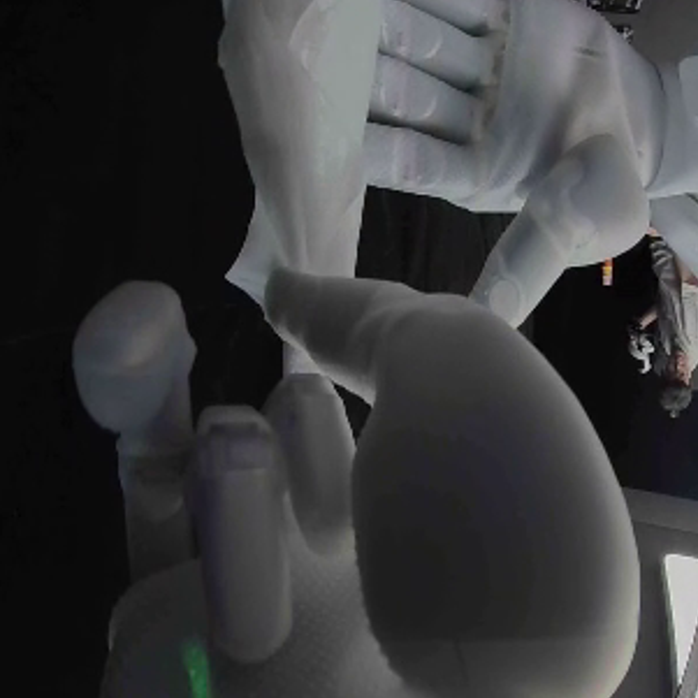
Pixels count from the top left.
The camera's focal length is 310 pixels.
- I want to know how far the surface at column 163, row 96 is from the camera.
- roughly 36.8 centimeters
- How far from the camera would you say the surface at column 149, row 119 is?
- roughly 36.1 centimeters
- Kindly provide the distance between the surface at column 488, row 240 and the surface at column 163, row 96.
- roughly 131.3 centimeters
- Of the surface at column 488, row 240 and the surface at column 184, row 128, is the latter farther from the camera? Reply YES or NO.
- NO
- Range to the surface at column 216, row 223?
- roughly 45.8 centimeters
